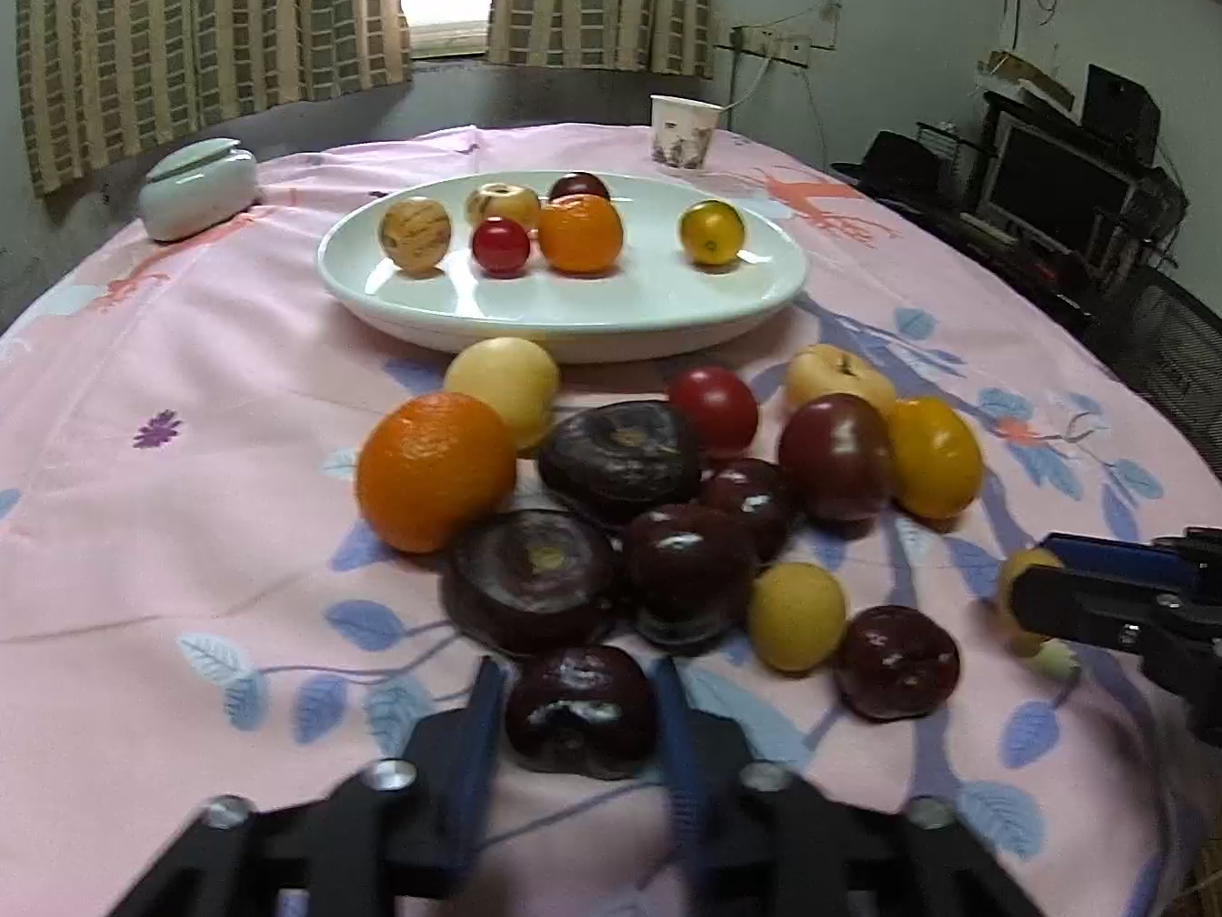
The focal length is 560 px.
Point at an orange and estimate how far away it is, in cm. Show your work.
Pixel: (435, 466)
Opposite edges: (364, 518), (501, 419)
Span in pixels = √((501 − 364)² + (518 − 419)²) = 169 px
Actual span ≈ 4.3 cm
Distance = focal length × actual span ÷ span in pixels = 560 × 4.3 ÷ 169 = 14.2 cm
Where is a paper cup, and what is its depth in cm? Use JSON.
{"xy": [683, 125], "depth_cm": 43.7}
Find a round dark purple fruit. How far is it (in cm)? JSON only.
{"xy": [582, 708], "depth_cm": 10.7}
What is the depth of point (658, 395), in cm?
20.7
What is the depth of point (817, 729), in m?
0.118
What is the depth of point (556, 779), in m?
0.110
